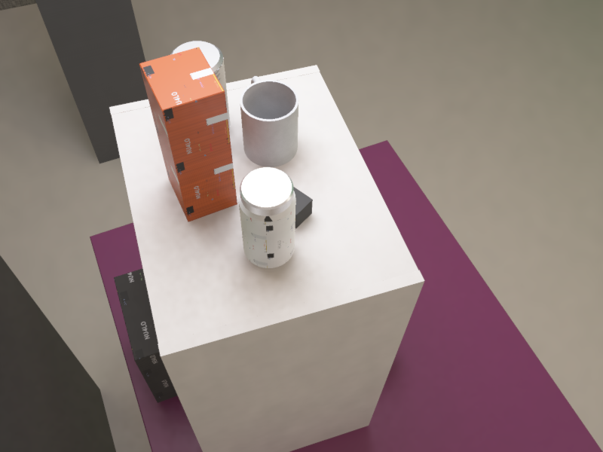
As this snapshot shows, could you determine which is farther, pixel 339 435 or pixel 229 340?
pixel 339 435

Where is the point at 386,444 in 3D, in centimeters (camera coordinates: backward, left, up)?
(-115.5, -16.3, -41.8)

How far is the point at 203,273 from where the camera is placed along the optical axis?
70.0cm

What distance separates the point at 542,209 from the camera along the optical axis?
255.3 centimetres

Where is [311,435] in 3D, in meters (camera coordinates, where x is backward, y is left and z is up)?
(-1.101, -0.019, -0.384)

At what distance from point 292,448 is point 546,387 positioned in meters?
0.530

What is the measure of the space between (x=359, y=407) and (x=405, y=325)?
1.048 ft

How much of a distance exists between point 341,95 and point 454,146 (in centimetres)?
59.5

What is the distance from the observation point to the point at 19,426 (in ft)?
3.484

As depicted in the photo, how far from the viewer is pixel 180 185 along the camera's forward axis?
0.680 m

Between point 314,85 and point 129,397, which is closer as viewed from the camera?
point 314,85

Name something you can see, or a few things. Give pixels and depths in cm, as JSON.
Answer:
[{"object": "box", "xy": [143, 333], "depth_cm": 103.6}, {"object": "mug", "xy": [269, 134], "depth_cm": 74.1}, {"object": "jar", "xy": [267, 217], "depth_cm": 62.0}]

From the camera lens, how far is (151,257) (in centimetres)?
71.1

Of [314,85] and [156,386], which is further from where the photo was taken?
[156,386]

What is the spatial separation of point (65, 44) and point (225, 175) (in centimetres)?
171.2

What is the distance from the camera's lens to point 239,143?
81.5cm

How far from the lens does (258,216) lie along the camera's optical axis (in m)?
0.621

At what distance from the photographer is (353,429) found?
45.85 inches
